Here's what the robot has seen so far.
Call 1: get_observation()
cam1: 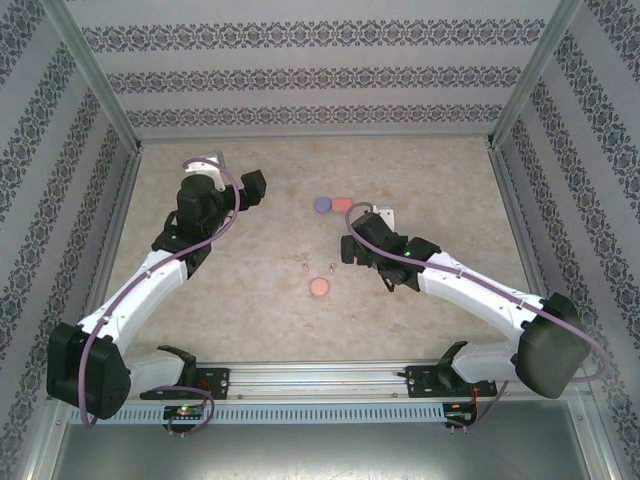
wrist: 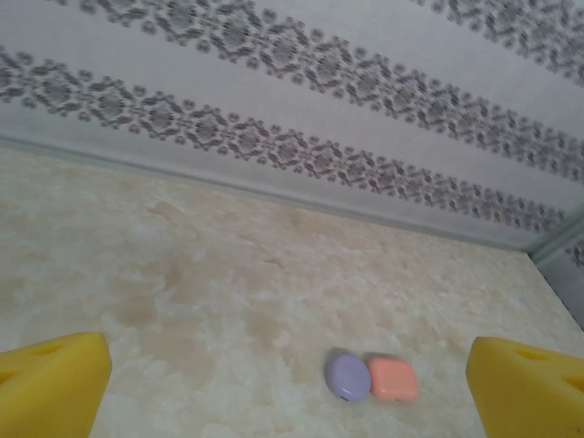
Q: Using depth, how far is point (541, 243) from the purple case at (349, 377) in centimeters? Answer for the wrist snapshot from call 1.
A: 65 cm.
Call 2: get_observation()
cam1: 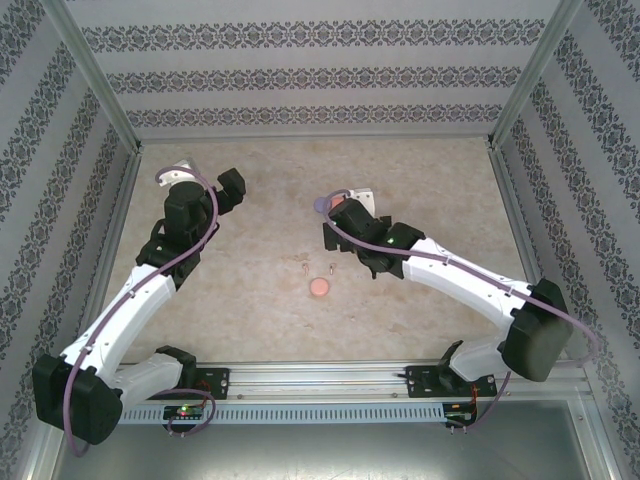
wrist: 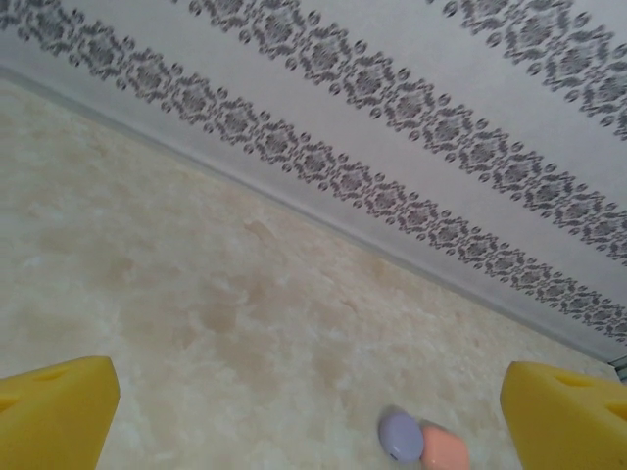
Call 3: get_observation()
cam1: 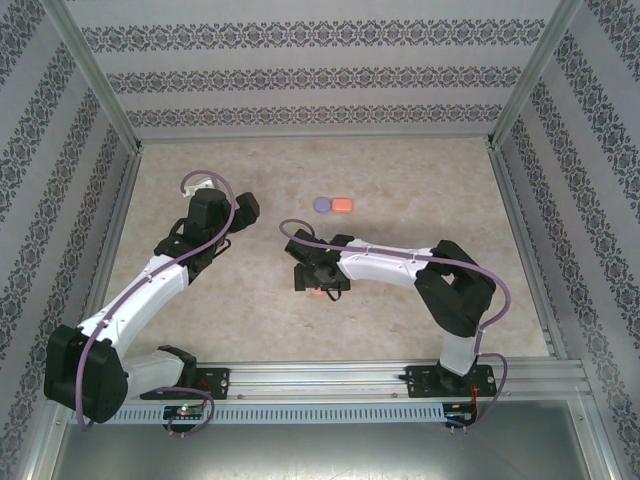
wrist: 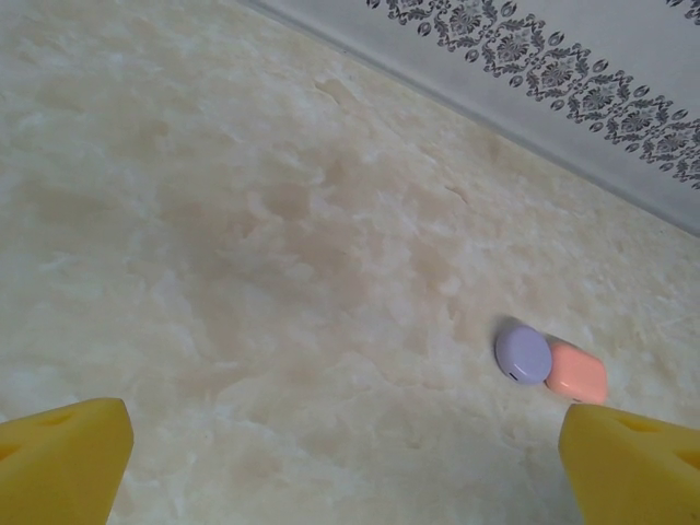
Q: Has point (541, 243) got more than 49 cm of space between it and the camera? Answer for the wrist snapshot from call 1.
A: Yes.
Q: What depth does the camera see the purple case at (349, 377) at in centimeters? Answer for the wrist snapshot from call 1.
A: 37 cm.
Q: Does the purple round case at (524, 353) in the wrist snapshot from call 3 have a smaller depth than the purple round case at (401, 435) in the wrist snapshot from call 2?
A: Yes.
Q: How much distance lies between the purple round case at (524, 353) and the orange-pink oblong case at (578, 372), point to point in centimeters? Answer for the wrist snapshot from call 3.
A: 6 cm.
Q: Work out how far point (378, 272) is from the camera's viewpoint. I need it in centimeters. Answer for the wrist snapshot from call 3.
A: 34 cm.
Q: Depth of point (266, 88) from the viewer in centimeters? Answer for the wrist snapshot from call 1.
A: 46 cm.
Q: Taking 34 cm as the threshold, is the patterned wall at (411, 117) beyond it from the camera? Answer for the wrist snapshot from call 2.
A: Yes.
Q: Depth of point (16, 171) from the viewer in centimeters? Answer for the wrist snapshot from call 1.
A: 41 cm.
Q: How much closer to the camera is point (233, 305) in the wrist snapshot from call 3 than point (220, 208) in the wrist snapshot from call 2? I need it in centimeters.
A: 21 cm.
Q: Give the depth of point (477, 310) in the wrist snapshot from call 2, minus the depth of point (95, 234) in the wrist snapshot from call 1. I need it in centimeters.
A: 24 cm.
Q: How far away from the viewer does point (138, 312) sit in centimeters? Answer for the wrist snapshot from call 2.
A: 37 cm.
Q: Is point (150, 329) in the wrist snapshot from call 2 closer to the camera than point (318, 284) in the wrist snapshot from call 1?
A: Yes.
